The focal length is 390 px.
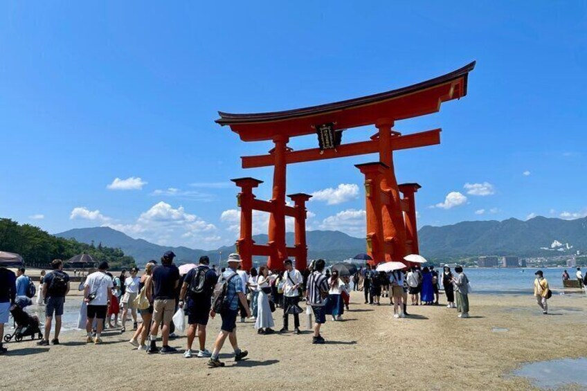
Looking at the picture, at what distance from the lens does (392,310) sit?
561 inches

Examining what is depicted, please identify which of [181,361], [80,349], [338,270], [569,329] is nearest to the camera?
[181,361]

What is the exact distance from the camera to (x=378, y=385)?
5.12 metres

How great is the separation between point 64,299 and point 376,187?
1576cm

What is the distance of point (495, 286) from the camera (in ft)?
133

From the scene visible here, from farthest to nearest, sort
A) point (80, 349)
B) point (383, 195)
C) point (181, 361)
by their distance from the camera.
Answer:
point (383, 195)
point (80, 349)
point (181, 361)

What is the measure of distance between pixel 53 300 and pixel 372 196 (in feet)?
51.8

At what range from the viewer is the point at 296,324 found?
9648 millimetres

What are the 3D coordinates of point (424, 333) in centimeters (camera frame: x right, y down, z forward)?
(309, 326, 925)

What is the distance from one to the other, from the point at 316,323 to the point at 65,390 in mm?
4602

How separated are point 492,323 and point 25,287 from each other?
12.5 m

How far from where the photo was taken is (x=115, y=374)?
585 centimetres

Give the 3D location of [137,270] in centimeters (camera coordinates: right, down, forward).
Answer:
(-432, 209, 1086)

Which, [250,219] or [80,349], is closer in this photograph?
[80,349]

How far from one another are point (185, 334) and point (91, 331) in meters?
2.12

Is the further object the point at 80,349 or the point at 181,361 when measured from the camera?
the point at 80,349

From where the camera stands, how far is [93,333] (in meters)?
10.0

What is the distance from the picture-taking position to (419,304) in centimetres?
1658

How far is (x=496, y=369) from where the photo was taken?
5992 mm

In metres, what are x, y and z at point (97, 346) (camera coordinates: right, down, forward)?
(-4.15, 3.19, 8.29)

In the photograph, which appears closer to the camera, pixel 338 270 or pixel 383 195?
pixel 338 270

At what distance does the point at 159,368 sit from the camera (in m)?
6.13

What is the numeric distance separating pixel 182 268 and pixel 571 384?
8.75 m
